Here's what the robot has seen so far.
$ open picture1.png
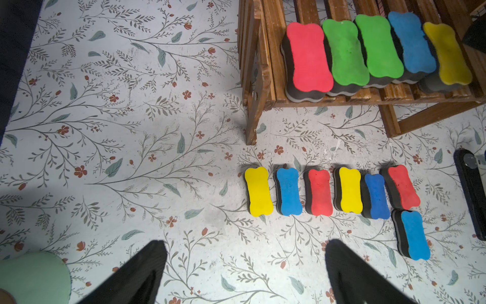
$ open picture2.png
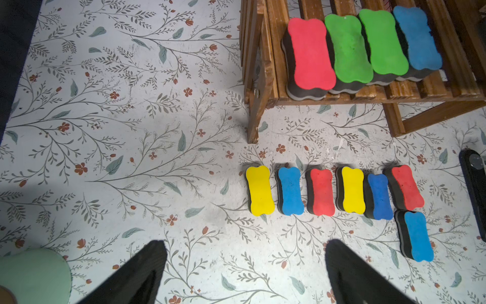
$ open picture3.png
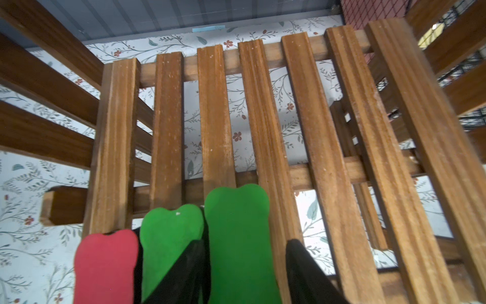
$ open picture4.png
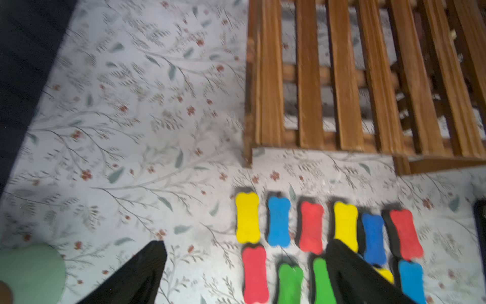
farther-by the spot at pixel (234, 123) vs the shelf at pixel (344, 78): 14.6 cm.
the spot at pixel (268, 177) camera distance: 30.5 cm.
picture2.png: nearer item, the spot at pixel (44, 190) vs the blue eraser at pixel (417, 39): The blue eraser at pixel (417, 39).
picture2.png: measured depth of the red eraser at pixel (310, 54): 14.8 cm.
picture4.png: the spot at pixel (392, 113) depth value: 17.4 cm.
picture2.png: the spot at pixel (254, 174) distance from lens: 27.3 cm.
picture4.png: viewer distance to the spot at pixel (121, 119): 32.1 cm.
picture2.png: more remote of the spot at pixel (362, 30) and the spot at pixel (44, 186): The spot at pixel (44, 186).
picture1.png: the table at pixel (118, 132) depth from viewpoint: 29.2 cm.
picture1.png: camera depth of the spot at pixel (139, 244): 25.6 cm.
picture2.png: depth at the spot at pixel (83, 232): 25.1 cm.
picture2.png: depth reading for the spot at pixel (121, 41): 32.7 cm.
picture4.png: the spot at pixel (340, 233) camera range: 26.9 cm.
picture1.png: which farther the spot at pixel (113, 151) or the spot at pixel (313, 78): The spot at pixel (113, 151).
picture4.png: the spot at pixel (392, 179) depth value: 31.1 cm.
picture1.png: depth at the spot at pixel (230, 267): 26.0 cm.
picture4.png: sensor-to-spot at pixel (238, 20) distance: 38.3 cm.
